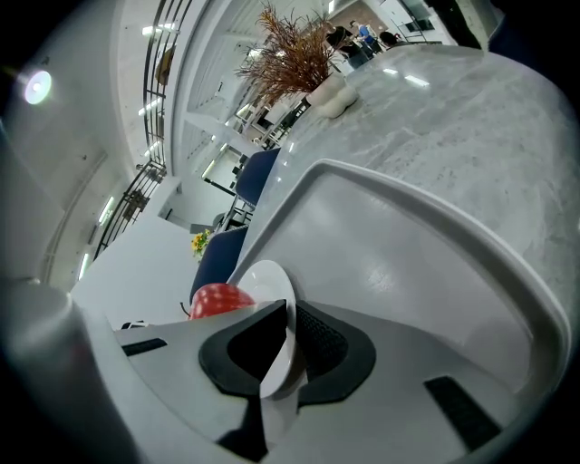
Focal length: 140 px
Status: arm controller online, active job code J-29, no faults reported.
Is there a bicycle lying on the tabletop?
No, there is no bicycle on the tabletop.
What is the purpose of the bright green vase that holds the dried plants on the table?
The vase is white, not green.
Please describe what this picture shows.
A tilted wide-angle view shows a gripper over a light grey tray on a marble-patterned table, with a white plate, a red speckled object, a vase of dried reddish-brown plants and people in the background of a large indoor space.
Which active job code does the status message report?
J-29
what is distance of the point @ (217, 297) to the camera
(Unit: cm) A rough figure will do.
11
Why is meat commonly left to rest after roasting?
Resting allows the juices to redistribute, so that less liquid is lost when the meat is carved.
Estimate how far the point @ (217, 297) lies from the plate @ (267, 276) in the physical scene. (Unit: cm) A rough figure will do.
6
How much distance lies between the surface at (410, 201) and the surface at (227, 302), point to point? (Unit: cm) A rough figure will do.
16
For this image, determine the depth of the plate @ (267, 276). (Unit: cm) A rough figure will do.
15
